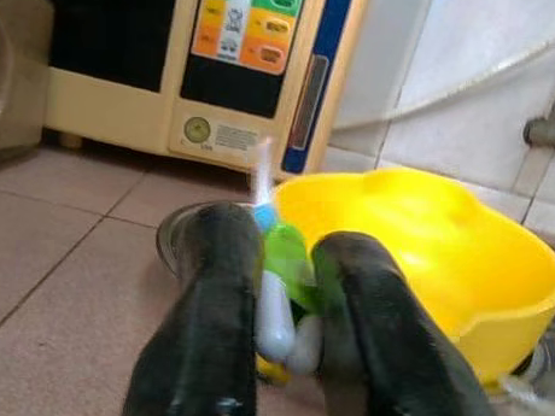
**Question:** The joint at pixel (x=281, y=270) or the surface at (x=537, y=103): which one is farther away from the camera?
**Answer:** the surface at (x=537, y=103)

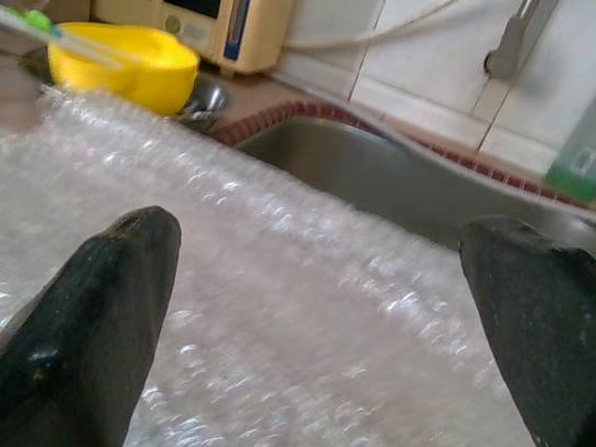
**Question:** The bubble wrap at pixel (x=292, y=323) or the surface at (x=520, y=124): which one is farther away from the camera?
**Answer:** the surface at (x=520, y=124)

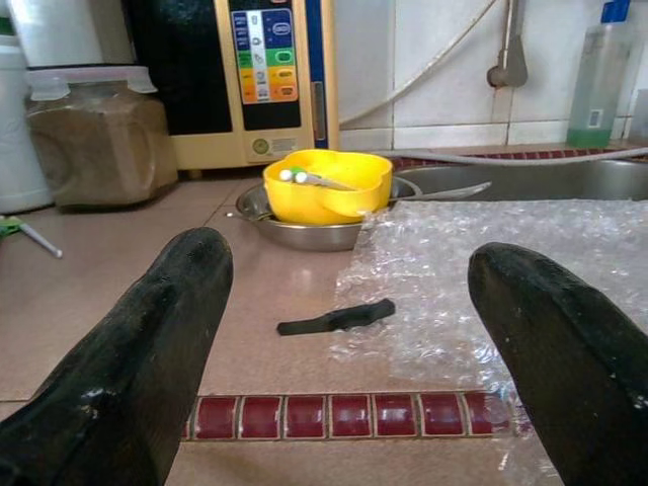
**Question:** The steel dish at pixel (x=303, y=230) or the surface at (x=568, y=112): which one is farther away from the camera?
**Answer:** the surface at (x=568, y=112)

